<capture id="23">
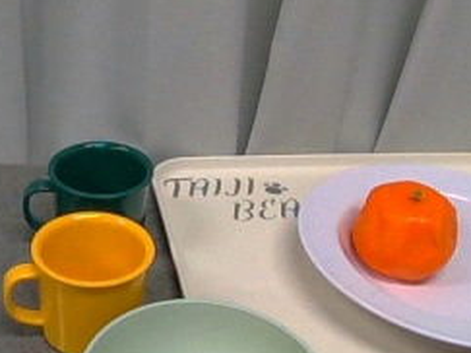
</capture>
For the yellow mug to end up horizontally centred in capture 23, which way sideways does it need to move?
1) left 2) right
2) right
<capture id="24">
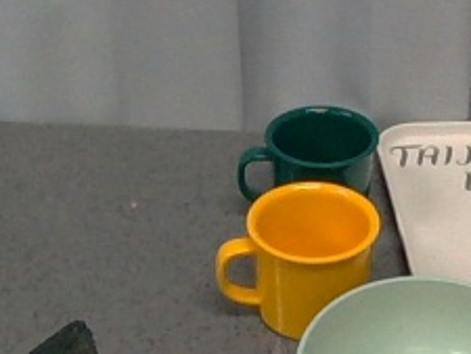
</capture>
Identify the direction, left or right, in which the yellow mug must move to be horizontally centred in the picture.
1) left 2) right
1) left
